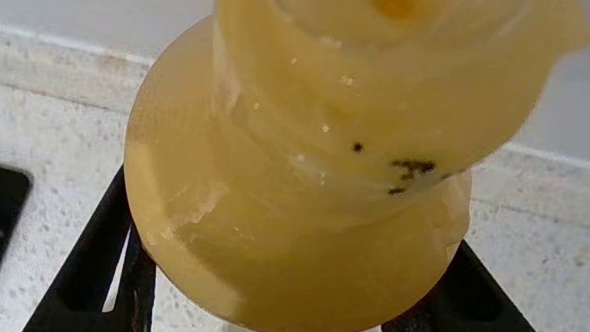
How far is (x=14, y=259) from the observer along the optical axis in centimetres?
25.3

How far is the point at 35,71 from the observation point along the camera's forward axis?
272 millimetres

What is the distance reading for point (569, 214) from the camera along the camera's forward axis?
0.30 meters

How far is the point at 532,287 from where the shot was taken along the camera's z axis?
0.929 ft

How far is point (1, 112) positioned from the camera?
277mm

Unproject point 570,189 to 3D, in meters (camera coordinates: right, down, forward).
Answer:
(0.140, 0.013, 0.288)

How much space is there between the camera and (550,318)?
27.9cm

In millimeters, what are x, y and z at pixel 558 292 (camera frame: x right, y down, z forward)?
(133, 65, 284)

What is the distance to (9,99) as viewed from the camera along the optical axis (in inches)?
11.05

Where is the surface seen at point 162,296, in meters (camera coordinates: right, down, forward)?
(-0.068, 0.068, 0.258)

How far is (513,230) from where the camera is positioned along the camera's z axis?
0.961ft

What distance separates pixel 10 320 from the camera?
0.797 feet
